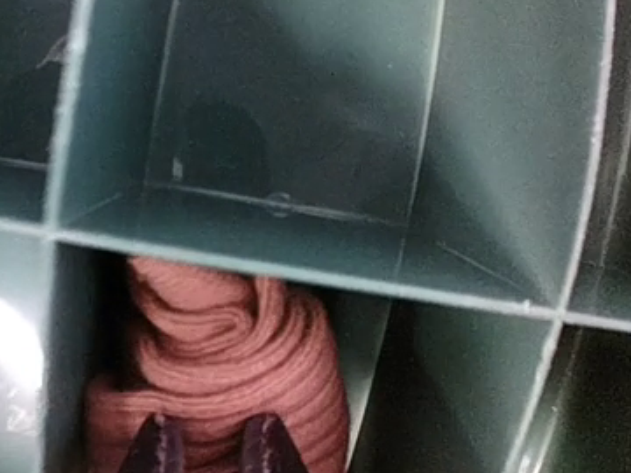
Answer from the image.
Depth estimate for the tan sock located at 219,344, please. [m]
0.086

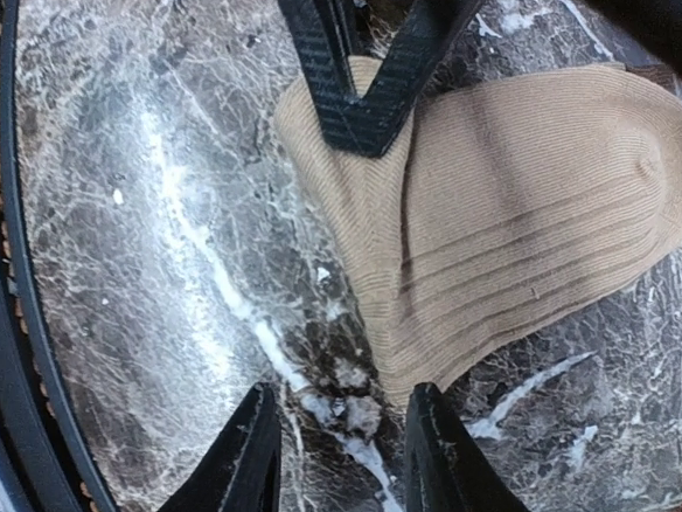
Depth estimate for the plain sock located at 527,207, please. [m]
0.117

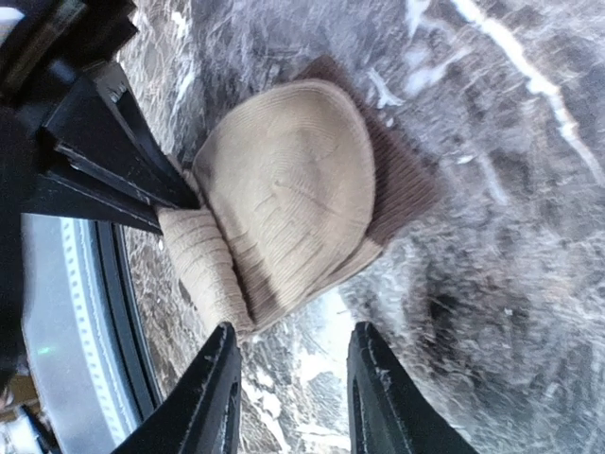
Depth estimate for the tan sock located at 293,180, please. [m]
0.111

